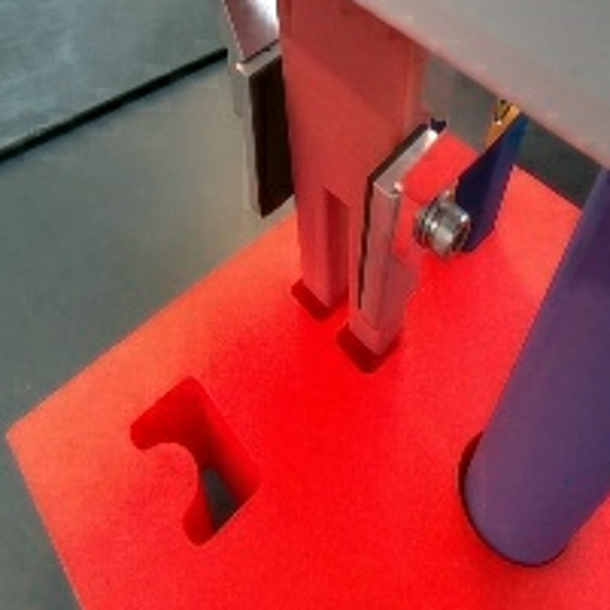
<question>camera to point <277, 529> distance pls
[centimetres] No need to be exact.</question>
<answer>14 cm</answer>
<question>Find the distance between point <559, 420> and the camera. [centimetres] No need to be exact.</question>
<answer>10 cm</answer>
<question>How far does point <535, 535> lie from the point of view of this shot (centimetres)? No need to be exact.</question>
<answer>13 cm</answer>
<question>Please give distance of point <53, 317> from point <277, 529>. [centimetres] No need to be exact.</question>
<answer>17 cm</answer>
<question>How far back from the lens is point <86, 153> (centimetres)? No need to be exact.</question>
<answer>32 cm</answer>
<question>Range to point <447, 374> (centimetres)? No need to be exact.</question>
<answer>17 cm</answer>
<question>Point <496, 122> or point <53, 317>: which one is farther away from the camera?</question>
<answer>point <53, 317></answer>
